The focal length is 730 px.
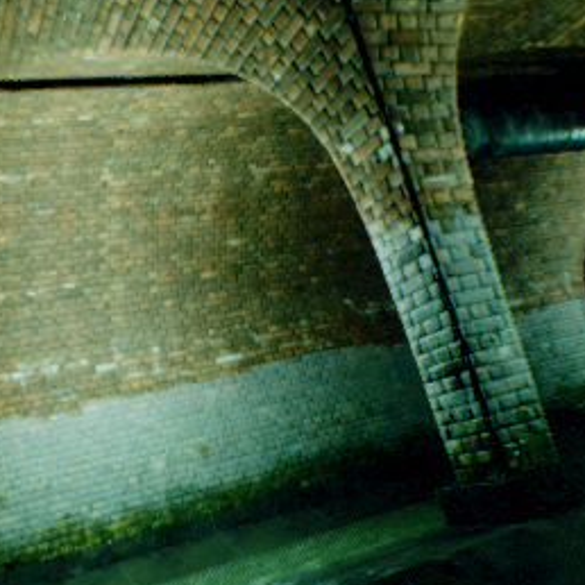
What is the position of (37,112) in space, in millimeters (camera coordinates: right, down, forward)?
(-2378, -1662, 6551)

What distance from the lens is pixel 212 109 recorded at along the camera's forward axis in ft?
25.1

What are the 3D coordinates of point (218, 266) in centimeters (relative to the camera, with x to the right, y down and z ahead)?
(-99, -31, 936)

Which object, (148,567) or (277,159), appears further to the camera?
(277,159)

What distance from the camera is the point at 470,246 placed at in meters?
4.75

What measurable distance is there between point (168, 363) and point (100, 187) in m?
2.32

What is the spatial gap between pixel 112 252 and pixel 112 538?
3.34 m

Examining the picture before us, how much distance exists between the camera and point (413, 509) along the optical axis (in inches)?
346

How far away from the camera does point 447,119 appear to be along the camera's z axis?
4.94 metres

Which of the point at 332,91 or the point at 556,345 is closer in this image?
the point at 332,91

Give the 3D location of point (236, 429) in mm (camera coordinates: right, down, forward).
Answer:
(-733, 1745, 9048)

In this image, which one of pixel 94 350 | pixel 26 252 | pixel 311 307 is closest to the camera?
pixel 26 252

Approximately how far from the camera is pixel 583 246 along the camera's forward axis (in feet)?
42.8

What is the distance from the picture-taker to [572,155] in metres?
12.3

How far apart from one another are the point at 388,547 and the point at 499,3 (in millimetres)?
5748

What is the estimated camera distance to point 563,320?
1241 cm

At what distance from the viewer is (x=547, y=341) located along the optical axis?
12114mm

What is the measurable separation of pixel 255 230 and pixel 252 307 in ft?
3.29

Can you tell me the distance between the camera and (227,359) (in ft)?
30.5

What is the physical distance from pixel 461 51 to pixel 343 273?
127 inches

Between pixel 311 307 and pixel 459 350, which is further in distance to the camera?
pixel 311 307

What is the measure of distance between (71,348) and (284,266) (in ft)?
10.3

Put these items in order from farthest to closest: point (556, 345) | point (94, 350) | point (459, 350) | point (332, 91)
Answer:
1. point (556, 345)
2. point (94, 350)
3. point (332, 91)
4. point (459, 350)
